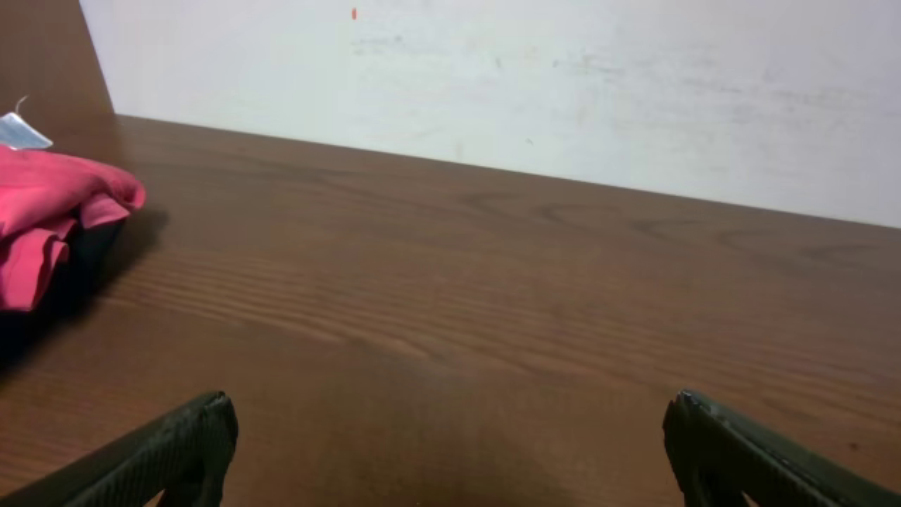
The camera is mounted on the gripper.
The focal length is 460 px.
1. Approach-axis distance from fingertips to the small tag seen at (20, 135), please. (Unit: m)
Approx. 0.279 m.
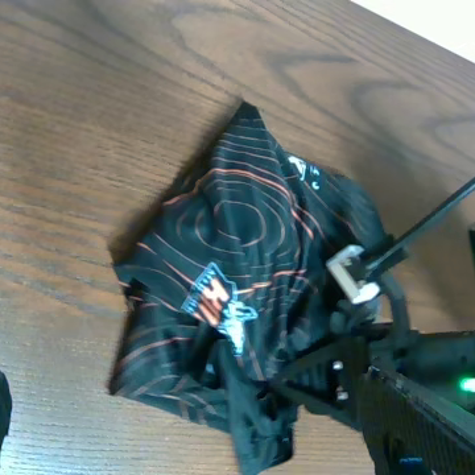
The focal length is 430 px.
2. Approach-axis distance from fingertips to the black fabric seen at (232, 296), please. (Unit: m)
Approx. 0.197 m.
